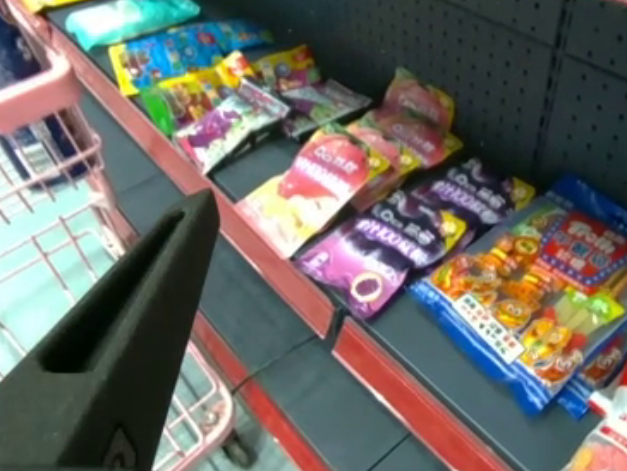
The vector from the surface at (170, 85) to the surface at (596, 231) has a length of 619mm.
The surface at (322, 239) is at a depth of 634mm.
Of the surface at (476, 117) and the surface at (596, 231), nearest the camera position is the surface at (596, 231).
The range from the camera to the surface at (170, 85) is 853mm.
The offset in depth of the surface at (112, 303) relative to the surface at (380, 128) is -635mm.
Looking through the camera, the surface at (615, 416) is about 419mm away.
